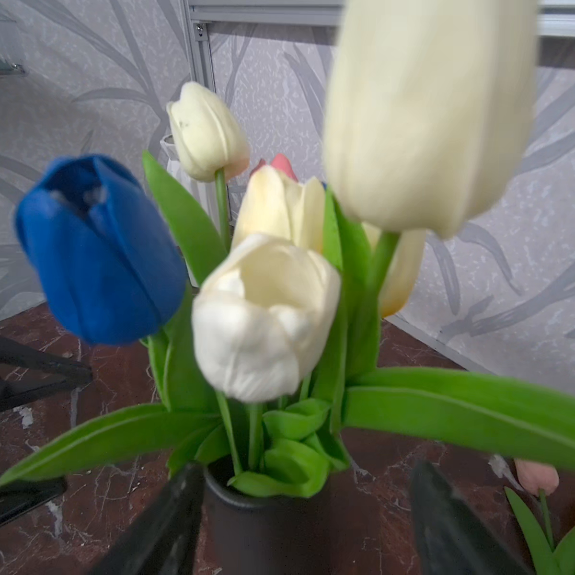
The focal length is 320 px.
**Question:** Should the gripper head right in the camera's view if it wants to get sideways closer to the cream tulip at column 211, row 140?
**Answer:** no

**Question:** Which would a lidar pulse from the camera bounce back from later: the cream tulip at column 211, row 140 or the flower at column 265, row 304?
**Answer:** the cream tulip

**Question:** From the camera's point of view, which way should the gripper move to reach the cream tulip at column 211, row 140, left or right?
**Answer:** left

